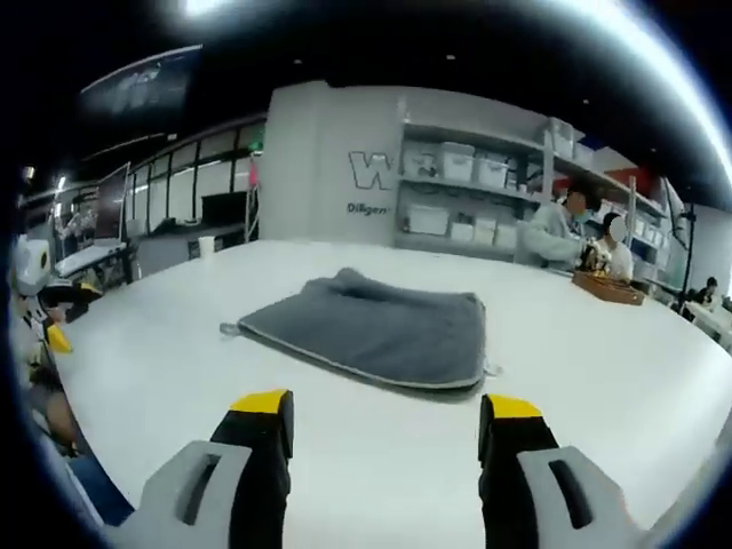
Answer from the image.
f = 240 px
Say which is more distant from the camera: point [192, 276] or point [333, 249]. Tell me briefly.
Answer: Farther: point [333, 249]
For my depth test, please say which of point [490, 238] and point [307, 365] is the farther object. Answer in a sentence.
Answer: Point [490, 238], it's more distant.
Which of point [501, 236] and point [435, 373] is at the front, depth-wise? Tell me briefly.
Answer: Looks like point [435, 373].
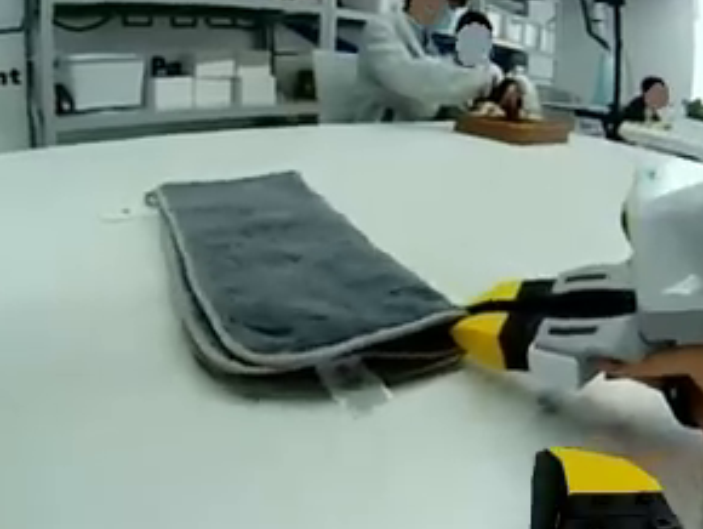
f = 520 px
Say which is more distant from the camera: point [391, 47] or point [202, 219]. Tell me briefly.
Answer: Farther: point [391, 47]
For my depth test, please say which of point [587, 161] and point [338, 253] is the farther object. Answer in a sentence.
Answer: Point [587, 161], it's more distant.
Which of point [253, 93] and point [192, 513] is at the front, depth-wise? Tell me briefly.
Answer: Looks like point [192, 513].
